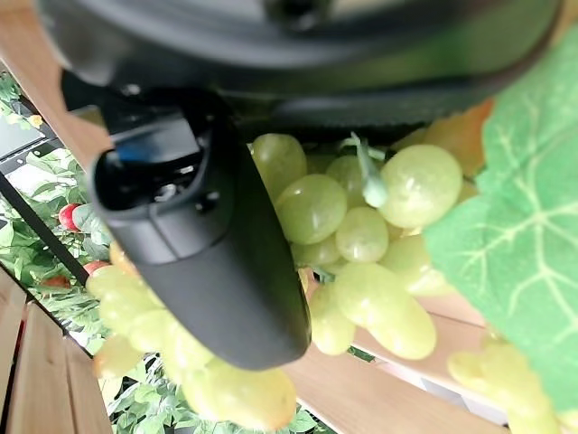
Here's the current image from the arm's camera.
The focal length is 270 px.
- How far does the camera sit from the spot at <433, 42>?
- Roughly 4.3 cm from the viewpoint.
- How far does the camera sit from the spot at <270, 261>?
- Roughly 6.8 cm from the viewpoint.
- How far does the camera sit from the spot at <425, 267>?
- Roughly 9.1 cm from the viewpoint.
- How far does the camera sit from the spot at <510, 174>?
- Roughly 6.7 cm from the viewpoint.
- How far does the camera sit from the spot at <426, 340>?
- Roughly 9.6 cm from the viewpoint.
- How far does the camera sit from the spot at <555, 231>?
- Roughly 6.3 cm from the viewpoint.
